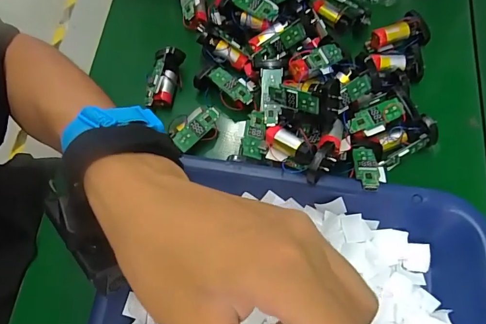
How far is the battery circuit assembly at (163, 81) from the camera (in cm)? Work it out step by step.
Opposite edges: (170, 46), (159, 108)
Physical size ≈ 5.2 cm
Apparent size = √((170 - 159)² + (108 - 46)²) = 63 px
Focal length ≈ 390 px
Distance from the camera = focal length × physical size / apparent size = 390 × 5.2 / 63 = 32.2 cm
